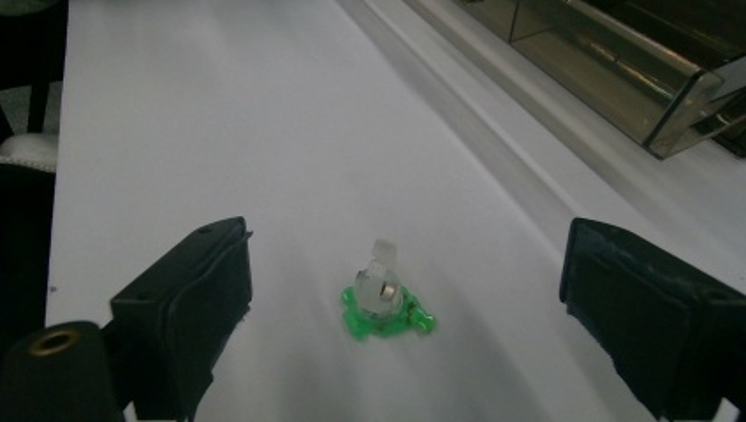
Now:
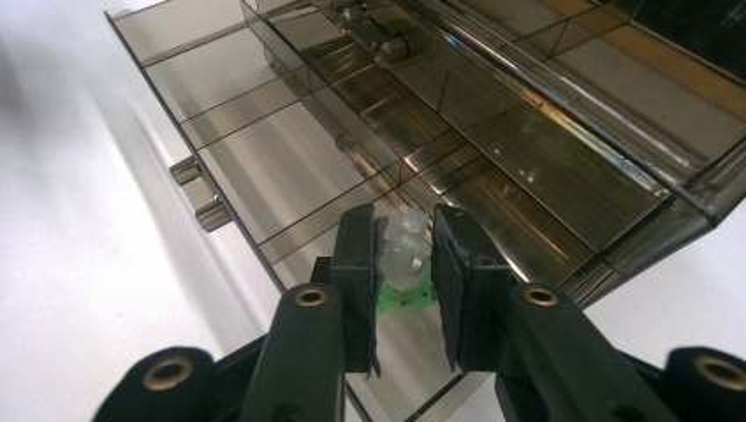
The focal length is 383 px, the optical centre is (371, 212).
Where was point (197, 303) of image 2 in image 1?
[421, 98]
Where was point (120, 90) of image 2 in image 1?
out of view
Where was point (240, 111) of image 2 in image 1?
out of view
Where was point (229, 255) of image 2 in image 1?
[442, 74]
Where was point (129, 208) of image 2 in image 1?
[352, 39]
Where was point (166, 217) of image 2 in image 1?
[384, 47]
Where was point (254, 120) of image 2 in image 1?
out of view
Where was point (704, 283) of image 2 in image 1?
out of view
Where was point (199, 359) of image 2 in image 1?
on the gripper
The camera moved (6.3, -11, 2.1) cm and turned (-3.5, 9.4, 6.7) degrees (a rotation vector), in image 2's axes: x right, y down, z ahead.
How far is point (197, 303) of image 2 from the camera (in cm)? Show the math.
Match in image 1: (421, 98)
Lens distortion: small
Corrected for the turn = (421, 98) rotated by (3.5, -9.4, -6.7) degrees = (343, 71)
Parallax in y = 71 - 303 = -232 px
Pixels from centre = 71 - 212 = -141 px
Depth = (focal length * move down - pixels from centre * move ahead) / parallax = (383 * (-11) - (-141) * 2.1) / (-232) = (-4213 - (-296.1)) / (-232) = -3916.9 / (-232) = 16.9 cm
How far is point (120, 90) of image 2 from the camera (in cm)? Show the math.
Match in image 1: out of view, so can't triangulate
Depth by eye ~ 24.0 cm
